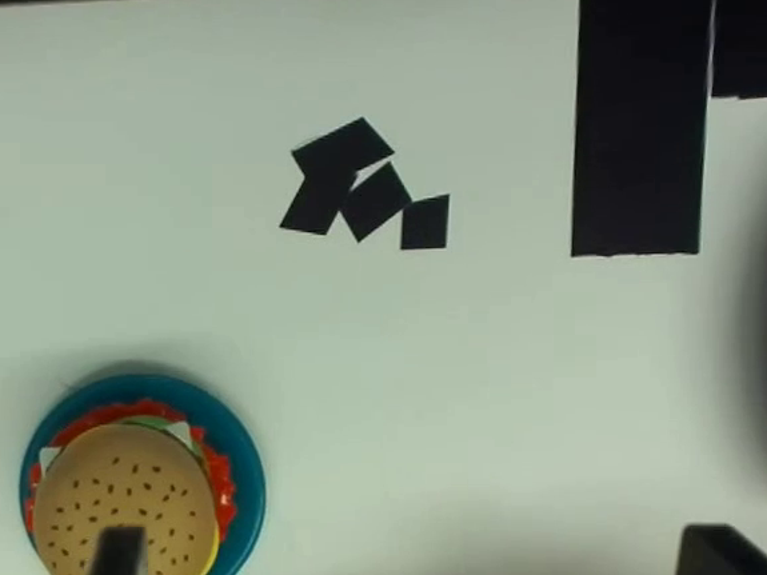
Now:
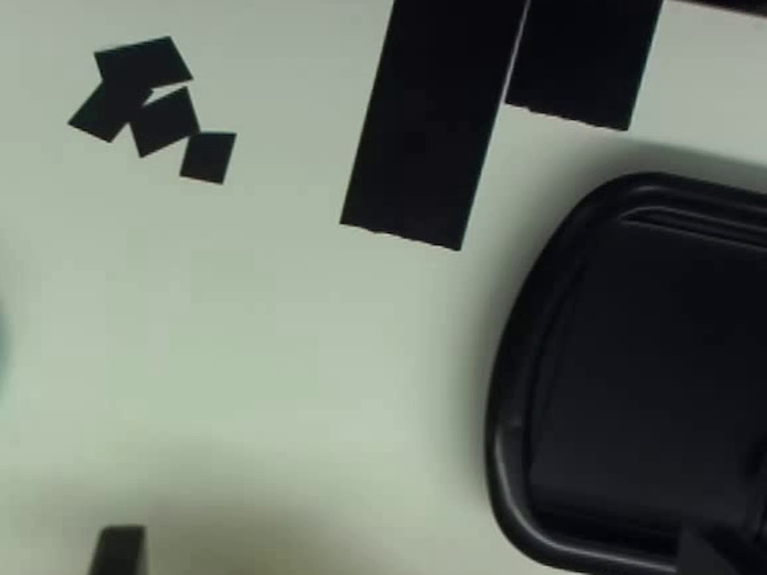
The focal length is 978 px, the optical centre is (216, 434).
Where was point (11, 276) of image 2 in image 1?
[256, 390]
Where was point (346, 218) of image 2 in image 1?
[576, 250]
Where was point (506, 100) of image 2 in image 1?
[713, 95]
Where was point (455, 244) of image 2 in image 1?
[693, 248]
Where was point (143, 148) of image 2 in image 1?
[359, 232]
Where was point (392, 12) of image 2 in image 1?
[580, 39]
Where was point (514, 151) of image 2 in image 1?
[733, 142]
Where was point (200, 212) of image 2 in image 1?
[428, 279]
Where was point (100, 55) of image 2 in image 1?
[297, 153]
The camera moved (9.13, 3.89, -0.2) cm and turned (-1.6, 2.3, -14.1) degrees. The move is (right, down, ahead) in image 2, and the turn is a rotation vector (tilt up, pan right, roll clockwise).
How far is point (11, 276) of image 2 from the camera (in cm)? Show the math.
Match in image 1: (256, 390)
Lens distortion: small
Corrected for the turn = (256, 390) rotated by (1.6, -2.3, 14.1) degrees = (230, 369)
Parallax in x = 230 − 11 = 219 px
Pixels from centre = 230 − 216 = 14 px
Depth = (focal length × move right − pixels from centre × move ahead) ÷ parallax = (978 × 9.13 − 14 × (-0.2)) ÷ 219 = (8929.14 − (-2.8)) ÷ 219 = 8931.94 ÷ 219 = 40.8 cm
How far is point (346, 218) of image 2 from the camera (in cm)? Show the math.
Match in image 1: (576, 250)
Lens distortion: small
Corrected for the turn = (576, 250) rotated by (1.6, -2.3, 14.1) degrees = (571, 313)
Parallax in x = 571 − 346 = 225 px
Pixels from centre = 571 − 216 = 355 px
Depth = (focal length × move right − pixels from centre × move ahead) ÷ parallax = (978 × 9.13 − 355 × (-0.2)) ÷ 225 = (8929.14 − (-71)) ÷ 225 = 9000.14 ÷ 225 = 40.0 cm
